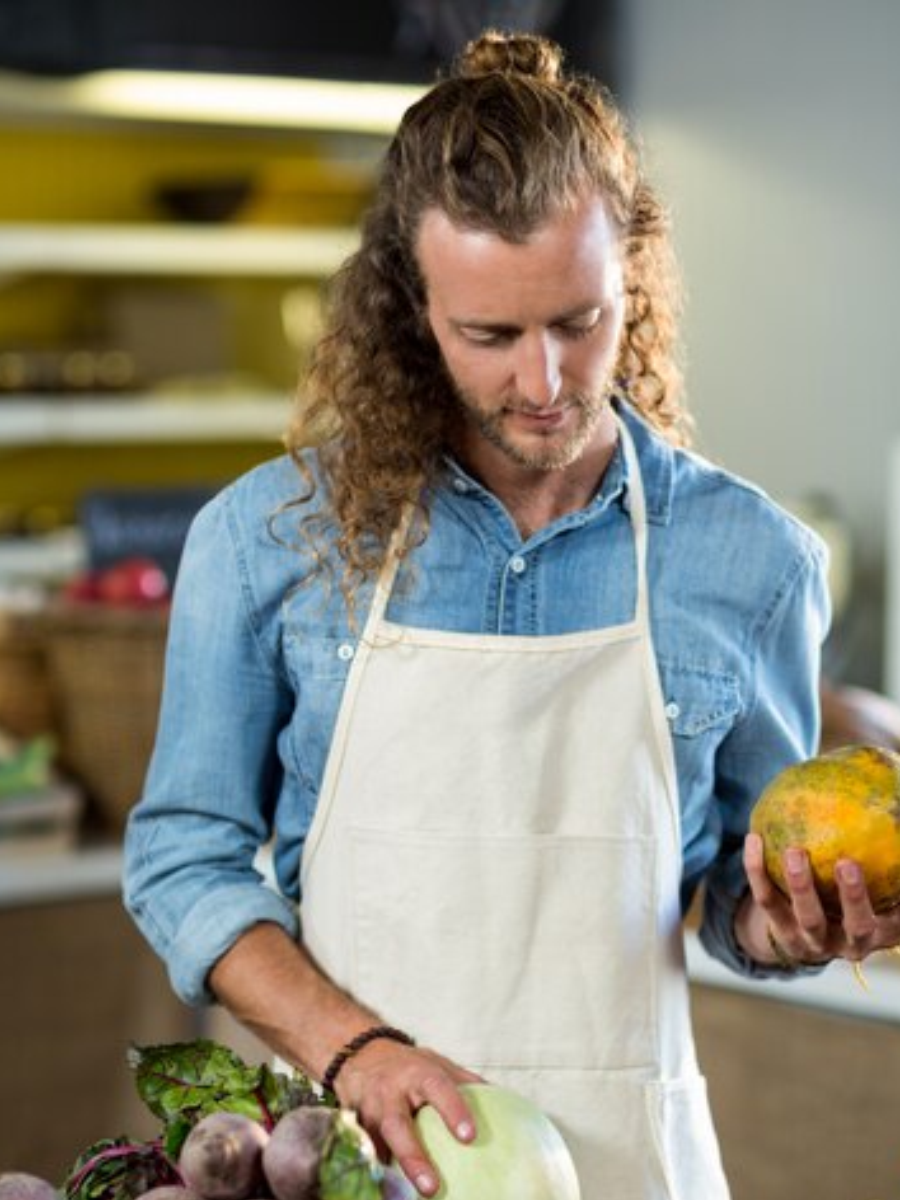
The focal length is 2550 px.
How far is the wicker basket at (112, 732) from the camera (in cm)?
428.5
